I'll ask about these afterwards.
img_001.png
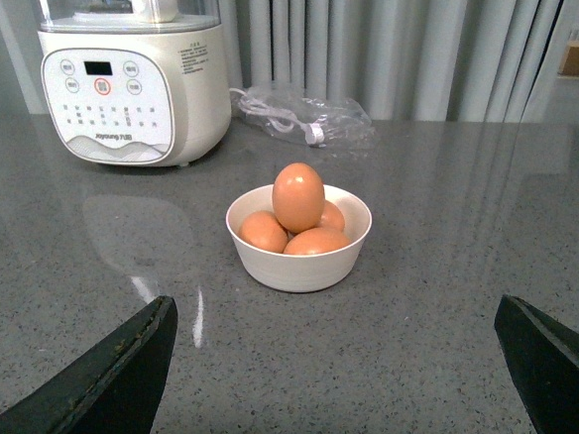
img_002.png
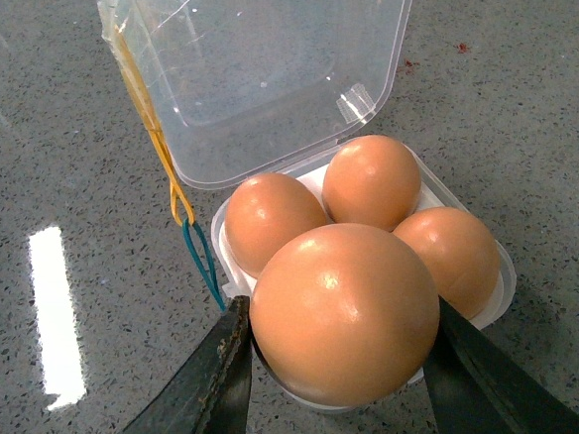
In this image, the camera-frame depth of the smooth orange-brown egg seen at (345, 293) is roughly 77 mm.
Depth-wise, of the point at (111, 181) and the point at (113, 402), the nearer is the point at (113, 402).
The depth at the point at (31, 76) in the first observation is 721 mm.
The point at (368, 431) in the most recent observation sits 150 mm from the camera.
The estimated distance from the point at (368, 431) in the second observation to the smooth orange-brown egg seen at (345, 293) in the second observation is 101 mm.
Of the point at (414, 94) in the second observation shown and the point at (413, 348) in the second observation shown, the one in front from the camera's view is the point at (413, 348) in the second observation shown.
